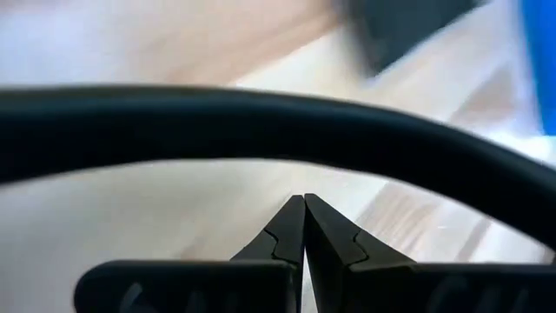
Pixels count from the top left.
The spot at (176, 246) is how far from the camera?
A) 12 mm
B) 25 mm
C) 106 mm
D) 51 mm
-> C)
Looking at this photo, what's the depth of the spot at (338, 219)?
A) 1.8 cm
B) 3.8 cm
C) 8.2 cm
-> C)
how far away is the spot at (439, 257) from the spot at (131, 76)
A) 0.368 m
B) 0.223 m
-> B)
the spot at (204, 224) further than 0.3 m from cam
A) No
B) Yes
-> A)
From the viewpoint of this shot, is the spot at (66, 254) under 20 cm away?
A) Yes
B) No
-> A)
